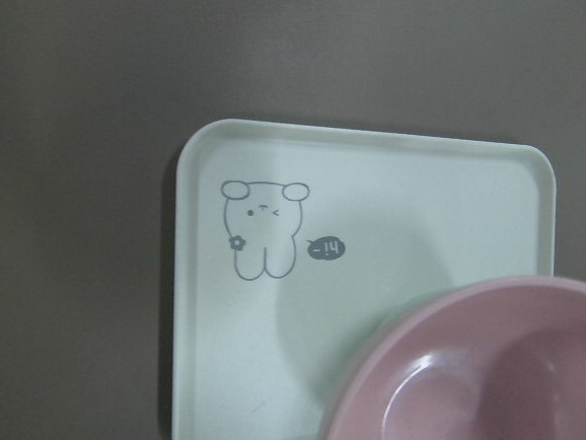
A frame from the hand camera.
- Is pixel column 563, row 429 set back farther from the camera than pixel column 304, row 209? Answer yes or no.
- No.
- Is pixel column 320, row 179 set back farther from the camera than pixel column 463, row 373? Answer yes or no.
- Yes.
- Check: pixel column 100, row 325 nearer than 6 inches to camera? Answer yes or no.
- No.
- If I'm looking through this camera, how far away is pixel column 110, row 405? Tell me briefly.
- About 10 inches from the camera.
- How distant is pixel column 100, row 325 from pixel column 563, row 429? Tell me briefly.
- About 10 inches.
- Has pixel column 254, row 139 got more than 25 inches of space between it and the camera? Answer yes or no.
- No.
- How far is pixel column 304, row 209 located from pixel column 320, row 179? Tell me briefly.
- Straight line: 1 inch.
